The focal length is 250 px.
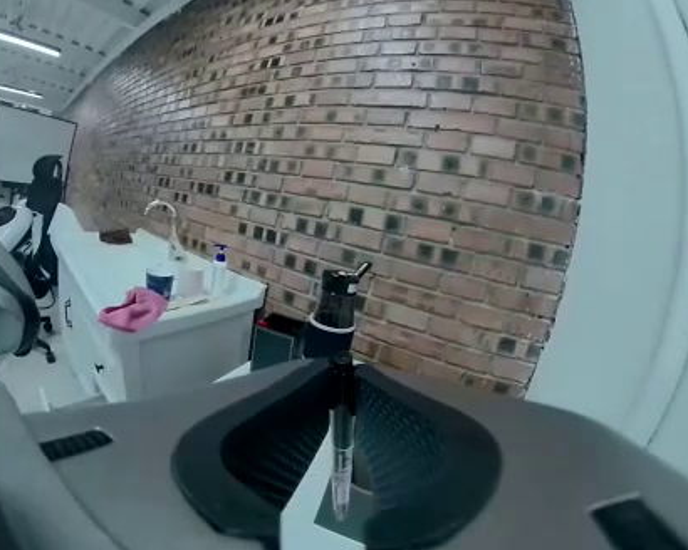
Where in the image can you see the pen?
[341,448]

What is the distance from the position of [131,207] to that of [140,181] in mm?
182

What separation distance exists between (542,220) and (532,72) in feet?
1.337

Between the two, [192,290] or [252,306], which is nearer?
[192,290]

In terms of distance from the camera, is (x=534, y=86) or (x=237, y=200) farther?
(x=237, y=200)

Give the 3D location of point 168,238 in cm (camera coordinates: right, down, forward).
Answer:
(-87.3, -15.8, 112.0)

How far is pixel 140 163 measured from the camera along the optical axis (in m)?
1.239

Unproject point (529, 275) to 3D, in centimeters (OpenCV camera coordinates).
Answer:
(44.9, 1.3, 53.8)

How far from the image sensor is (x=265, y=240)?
2.773 ft

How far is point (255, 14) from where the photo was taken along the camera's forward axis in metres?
0.783

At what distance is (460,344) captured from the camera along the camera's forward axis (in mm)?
625

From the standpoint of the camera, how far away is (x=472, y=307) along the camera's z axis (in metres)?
0.604

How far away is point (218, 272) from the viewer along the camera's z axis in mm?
779

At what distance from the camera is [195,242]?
101.9 cm

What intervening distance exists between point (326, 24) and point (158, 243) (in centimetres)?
123.4

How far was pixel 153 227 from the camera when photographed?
3.888 ft

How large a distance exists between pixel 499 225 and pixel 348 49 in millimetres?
730

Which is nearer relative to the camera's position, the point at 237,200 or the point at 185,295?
the point at 185,295
